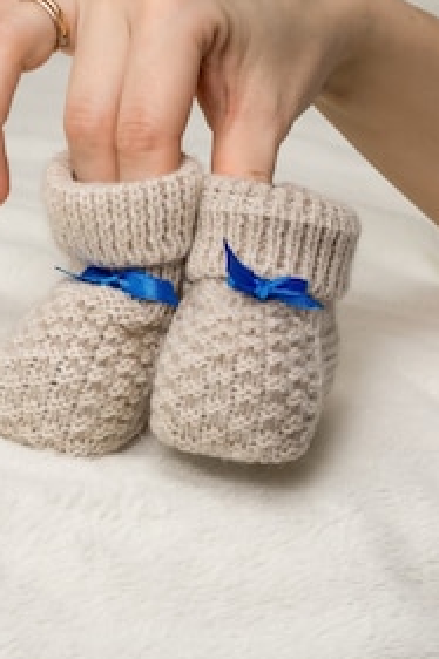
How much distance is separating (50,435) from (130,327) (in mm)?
49

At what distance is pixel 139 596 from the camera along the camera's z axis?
62 centimetres

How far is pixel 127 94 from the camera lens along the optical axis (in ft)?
2.19

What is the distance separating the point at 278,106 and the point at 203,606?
0.63 feet

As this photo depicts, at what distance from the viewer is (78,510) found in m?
0.65

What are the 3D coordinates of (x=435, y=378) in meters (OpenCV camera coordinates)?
(0.09, 0.02, 0.76)

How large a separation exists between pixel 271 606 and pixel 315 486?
6 cm

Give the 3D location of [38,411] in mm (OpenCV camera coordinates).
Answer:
(-65, 29, 678)

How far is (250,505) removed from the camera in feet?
2.17

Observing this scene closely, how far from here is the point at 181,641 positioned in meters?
0.61

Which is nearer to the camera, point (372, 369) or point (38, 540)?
point (38, 540)

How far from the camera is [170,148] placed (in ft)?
2.21

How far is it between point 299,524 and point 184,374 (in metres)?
0.07

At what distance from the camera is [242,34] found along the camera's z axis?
2.26 ft

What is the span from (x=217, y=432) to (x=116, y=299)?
66 mm

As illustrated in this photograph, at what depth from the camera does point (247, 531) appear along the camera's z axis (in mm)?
650

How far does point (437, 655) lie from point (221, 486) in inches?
3.9

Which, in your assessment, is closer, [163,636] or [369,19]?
[163,636]

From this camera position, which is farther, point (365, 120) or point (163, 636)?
point (365, 120)

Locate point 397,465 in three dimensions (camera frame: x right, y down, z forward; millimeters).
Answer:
(66, 50, 693)

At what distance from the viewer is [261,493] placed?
67 cm
